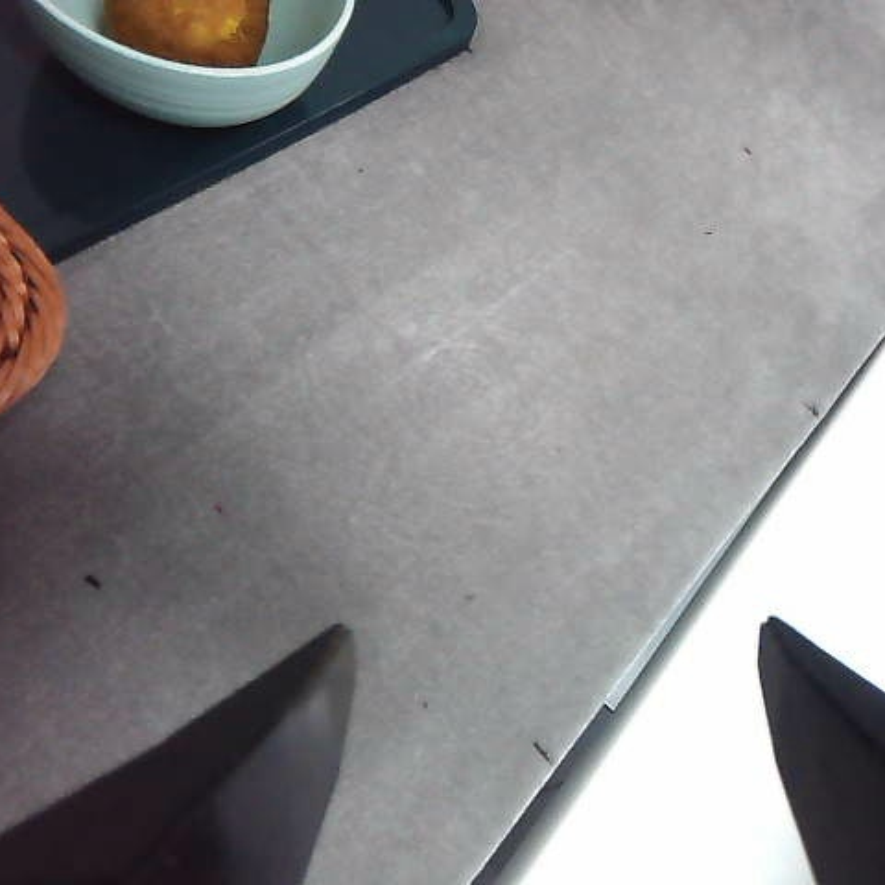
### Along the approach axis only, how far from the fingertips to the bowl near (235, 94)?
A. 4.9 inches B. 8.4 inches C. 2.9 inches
B.

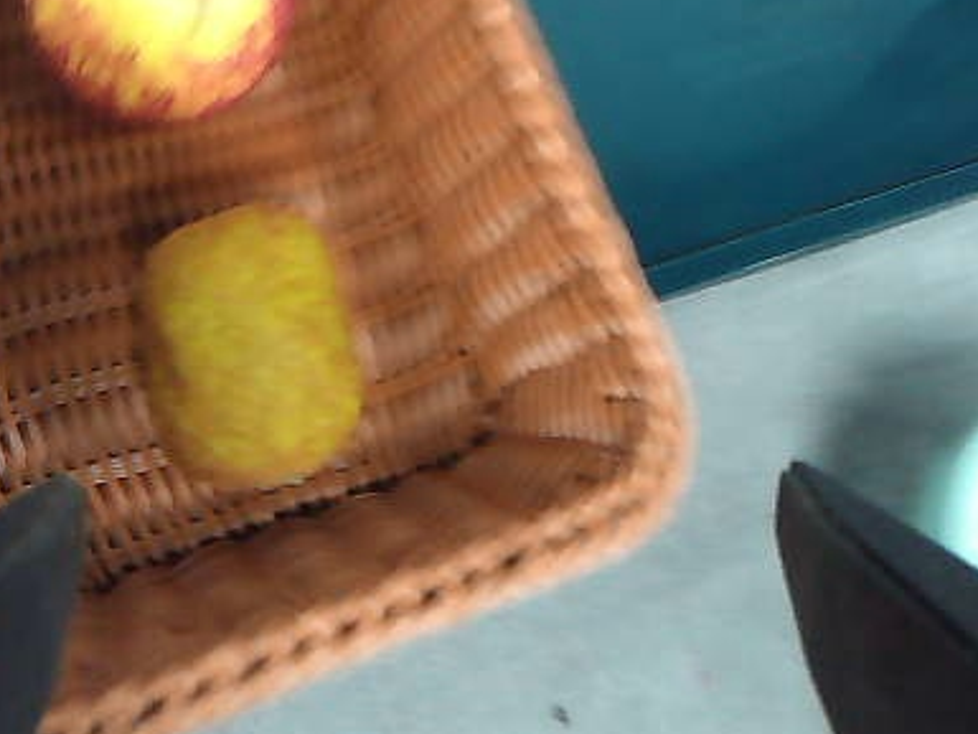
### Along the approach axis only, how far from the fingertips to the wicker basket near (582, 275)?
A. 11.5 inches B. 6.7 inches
B.

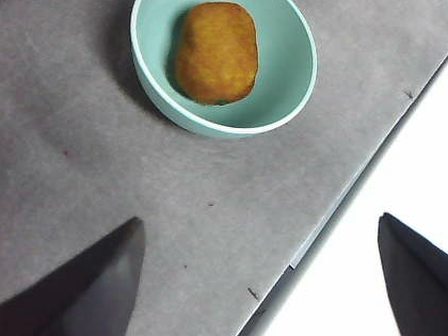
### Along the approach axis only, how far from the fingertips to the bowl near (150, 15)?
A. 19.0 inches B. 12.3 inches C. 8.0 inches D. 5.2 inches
C.

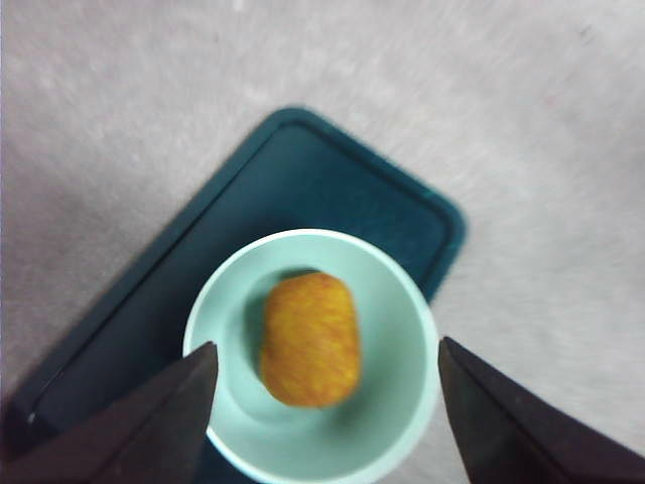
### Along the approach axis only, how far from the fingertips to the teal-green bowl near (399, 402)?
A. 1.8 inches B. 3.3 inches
B.

